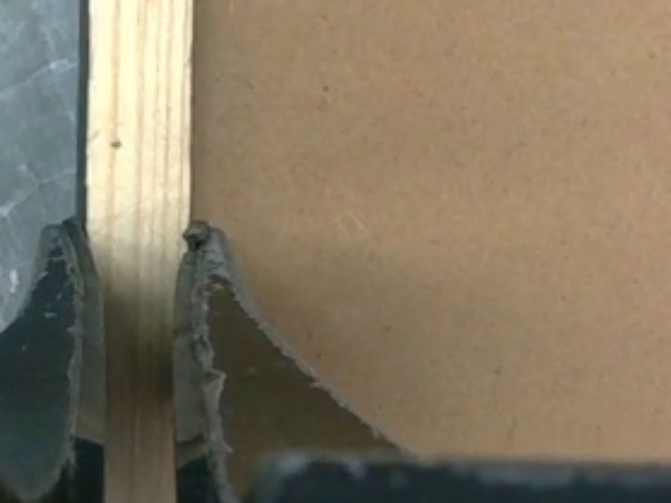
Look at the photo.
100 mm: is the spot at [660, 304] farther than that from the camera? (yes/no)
yes
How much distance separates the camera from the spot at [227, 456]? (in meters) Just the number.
0.073
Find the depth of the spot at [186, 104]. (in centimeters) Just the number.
14.2
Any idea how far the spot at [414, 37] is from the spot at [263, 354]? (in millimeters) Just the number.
82
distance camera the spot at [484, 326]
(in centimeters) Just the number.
17.2
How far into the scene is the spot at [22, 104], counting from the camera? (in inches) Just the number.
6.1
